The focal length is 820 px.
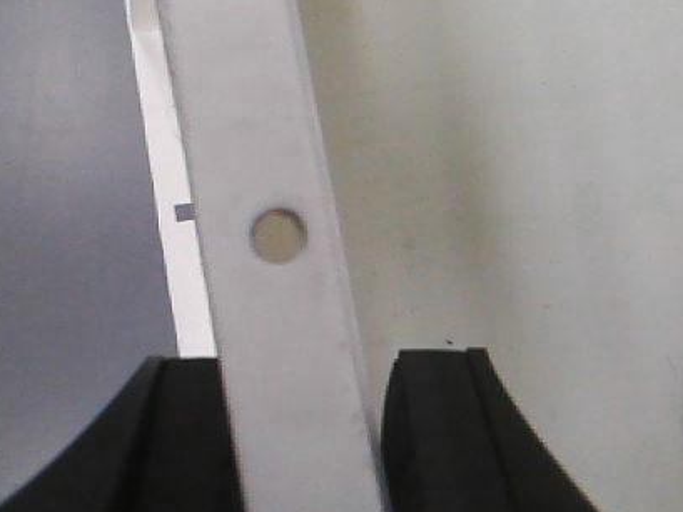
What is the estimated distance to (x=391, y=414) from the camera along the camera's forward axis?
9.9 cm

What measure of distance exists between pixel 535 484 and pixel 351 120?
25.4 centimetres

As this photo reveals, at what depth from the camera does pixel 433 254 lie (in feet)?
0.993

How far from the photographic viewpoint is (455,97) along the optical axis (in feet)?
1.069

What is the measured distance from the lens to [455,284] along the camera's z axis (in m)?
0.307

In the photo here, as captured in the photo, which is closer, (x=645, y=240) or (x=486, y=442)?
(x=486, y=442)

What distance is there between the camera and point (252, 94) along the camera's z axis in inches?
3.64

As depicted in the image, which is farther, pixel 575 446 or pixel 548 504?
pixel 575 446

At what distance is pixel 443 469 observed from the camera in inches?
3.34

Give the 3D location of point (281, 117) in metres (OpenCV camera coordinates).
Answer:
(-0.007, -0.016, 0.092)

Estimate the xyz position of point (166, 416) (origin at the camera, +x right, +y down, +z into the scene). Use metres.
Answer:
(-0.020, 0.018, 0.096)

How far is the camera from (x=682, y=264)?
1.077 ft

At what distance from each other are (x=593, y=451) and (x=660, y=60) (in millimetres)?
160

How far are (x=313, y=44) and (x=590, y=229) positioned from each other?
0.134 metres

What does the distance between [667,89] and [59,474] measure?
12.50 inches

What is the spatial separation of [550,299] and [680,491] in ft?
0.288

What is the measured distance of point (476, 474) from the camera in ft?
0.278

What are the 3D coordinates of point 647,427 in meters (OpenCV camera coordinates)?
(0.114, 0.064, 0.320)

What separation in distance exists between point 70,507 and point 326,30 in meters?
0.279

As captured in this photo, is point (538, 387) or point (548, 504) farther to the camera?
point (538, 387)

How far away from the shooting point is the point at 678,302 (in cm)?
32.5
